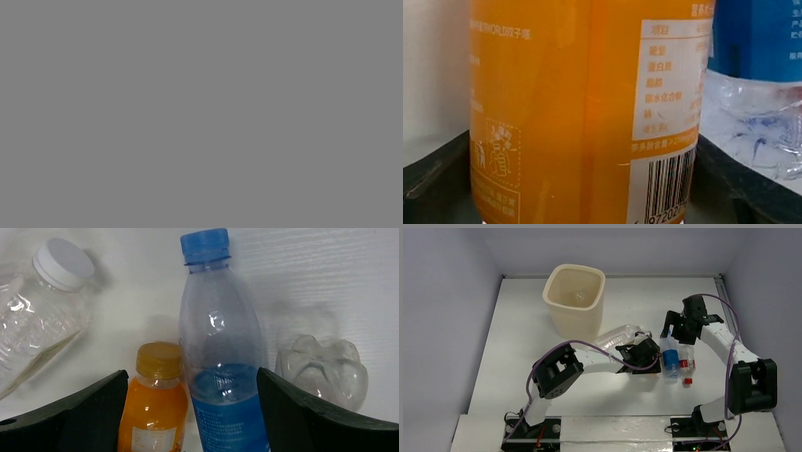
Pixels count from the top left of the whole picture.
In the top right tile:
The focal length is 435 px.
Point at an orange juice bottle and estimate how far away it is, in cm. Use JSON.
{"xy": [592, 38], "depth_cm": 8.8}
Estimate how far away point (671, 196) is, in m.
0.105
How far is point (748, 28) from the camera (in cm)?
12.4
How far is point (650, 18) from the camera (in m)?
0.089
